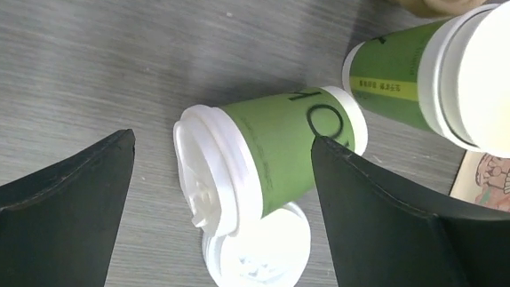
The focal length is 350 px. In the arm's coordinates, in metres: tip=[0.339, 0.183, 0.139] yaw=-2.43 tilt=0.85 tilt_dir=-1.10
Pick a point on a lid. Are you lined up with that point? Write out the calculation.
Lid: pixel (257, 266)
Spot straight below the gripper: (197, 127)
Gap right in the picture ≈ 0.054 m
Gap up in the picture ≈ -0.114 m
Picture right, in the arm's axes = (cos(yaw), sin(yaw)) = (cos(-2.43), sin(-2.43)) = (-0.757, -0.653)
Picture up, in the arm's axes = (-sin(yaw), cos(yaw)) = (0.653, -0.757)
Move = gap right × picture right + gap up × picture up = 0.054 × (-0.757, -0.653) + (-0.114) × (0.653, -0.757) = (-0.115, 0.051) m
Goal = tip + move = (0.339, 0.183) + (-0.115, 0.051) = (0.224, 0.234) m
Distance to move = √((-0.115)² + 0.051²) = 0.126 m
Lined up (within 0.02 m)? 0.126 ≥ 0.02, so no
